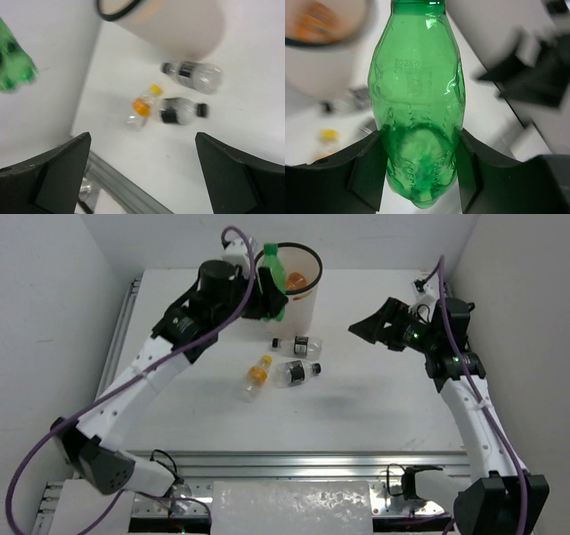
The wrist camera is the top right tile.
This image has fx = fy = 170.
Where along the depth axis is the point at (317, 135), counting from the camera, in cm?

about 40.5 cm

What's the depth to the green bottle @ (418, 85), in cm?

about 9.2 cm

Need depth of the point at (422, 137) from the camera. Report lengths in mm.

about 96 mm

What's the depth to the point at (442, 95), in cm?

about 9.8 cm

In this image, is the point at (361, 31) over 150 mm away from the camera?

yes

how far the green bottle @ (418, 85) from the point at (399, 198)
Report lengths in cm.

about 5.4 cm

